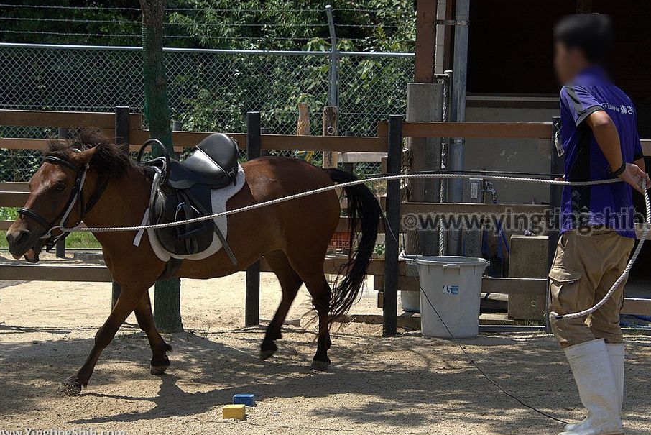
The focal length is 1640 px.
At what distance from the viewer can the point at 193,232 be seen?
10.3 m

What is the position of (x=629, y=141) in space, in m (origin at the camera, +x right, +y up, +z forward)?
(1.41, 0.35, 7.58)

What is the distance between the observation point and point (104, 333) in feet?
32.7

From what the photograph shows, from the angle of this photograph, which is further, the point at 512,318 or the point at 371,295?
the point at 371,295

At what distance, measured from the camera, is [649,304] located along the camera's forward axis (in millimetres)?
13018

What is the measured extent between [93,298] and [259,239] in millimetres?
6140

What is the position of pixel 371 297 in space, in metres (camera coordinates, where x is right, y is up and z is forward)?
(0.49, -0.84, 17.17)

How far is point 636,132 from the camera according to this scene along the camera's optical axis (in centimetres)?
786

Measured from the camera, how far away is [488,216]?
14.3 meters

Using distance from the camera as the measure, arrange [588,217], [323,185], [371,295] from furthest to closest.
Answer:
1. [371,295]
2. [323,185]
3. [588,217]

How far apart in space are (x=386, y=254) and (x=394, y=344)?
1062mm

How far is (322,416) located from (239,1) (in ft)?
72.6

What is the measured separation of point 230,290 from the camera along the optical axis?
17.7 metres

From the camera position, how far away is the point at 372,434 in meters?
8.18

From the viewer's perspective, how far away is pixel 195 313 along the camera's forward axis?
50.1ft

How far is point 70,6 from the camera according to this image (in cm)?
3235

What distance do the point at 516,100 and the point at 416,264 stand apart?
702 centimetres

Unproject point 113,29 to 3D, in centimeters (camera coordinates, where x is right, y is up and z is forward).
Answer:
(-387, 344, 3000)

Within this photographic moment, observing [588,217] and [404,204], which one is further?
[404,204]

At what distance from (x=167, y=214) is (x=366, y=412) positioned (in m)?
2.04

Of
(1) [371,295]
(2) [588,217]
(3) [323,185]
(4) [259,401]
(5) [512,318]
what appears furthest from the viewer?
(1) [371,295]

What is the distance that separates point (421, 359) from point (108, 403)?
117 inches

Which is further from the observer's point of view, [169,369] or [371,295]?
[371,295]
